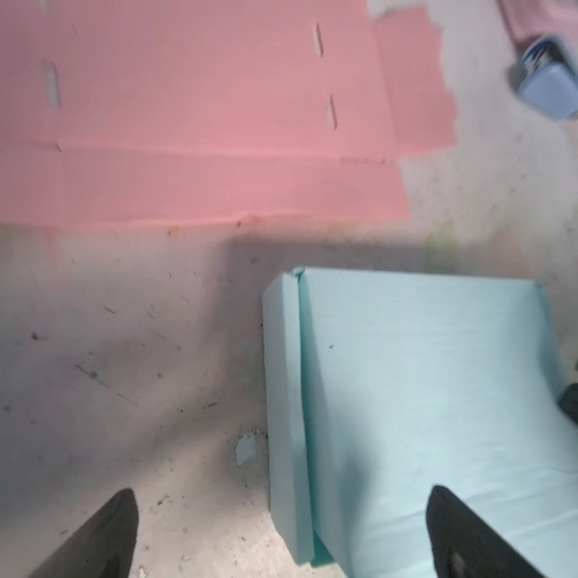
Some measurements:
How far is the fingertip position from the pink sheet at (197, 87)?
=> ~0.19 m
